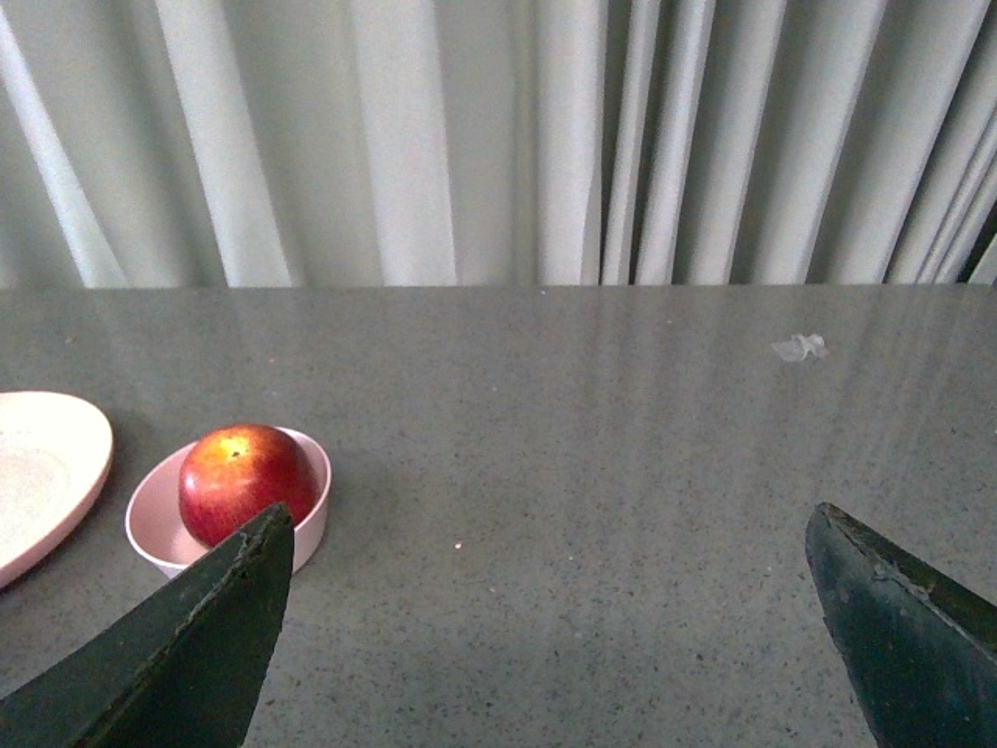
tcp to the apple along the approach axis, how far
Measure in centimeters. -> 19.9 cm
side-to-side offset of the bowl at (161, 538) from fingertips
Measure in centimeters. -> left by 21.2 cm
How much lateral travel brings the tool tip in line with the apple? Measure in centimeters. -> left by 15.1 cm
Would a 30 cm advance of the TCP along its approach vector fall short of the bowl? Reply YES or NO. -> NO
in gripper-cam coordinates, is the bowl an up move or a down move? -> down
